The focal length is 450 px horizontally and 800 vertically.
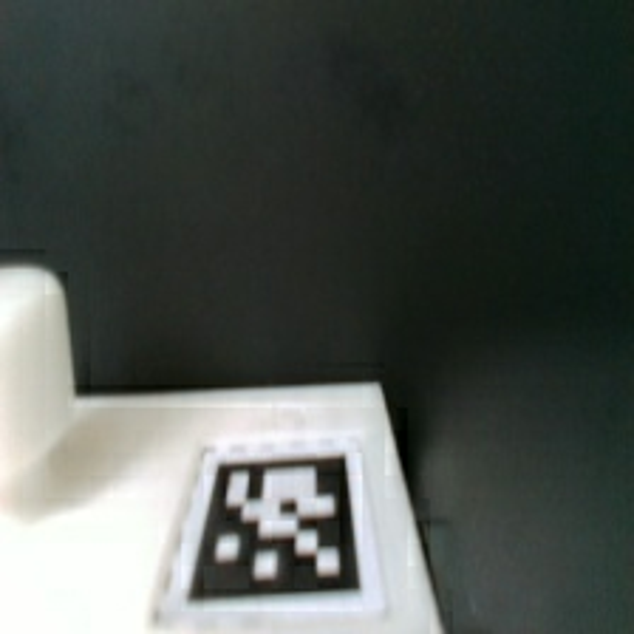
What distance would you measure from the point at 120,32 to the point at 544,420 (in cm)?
8.8

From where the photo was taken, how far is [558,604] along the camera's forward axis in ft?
0.312

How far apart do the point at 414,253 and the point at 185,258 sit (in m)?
0.042

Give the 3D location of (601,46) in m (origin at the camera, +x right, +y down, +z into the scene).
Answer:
(0.048, -0.026, 0.077)

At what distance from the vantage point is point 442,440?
89 mm

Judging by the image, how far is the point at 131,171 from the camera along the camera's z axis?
0.080 metres

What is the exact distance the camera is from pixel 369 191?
0.081 metres

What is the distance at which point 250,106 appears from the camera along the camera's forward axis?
0.257 feet

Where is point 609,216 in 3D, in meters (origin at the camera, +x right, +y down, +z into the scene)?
(0.053, -0.010, 0.082)

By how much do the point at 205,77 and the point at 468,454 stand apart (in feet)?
0.209

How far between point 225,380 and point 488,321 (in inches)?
1.99

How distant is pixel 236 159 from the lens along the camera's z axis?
80 mm

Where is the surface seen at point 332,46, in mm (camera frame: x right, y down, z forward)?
(2, -26, 77)

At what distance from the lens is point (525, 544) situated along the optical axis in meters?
0.093

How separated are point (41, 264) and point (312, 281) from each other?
0.050m

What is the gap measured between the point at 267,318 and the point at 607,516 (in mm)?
73

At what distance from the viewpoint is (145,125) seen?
7.9cm

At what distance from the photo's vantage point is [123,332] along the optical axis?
0.084 meters
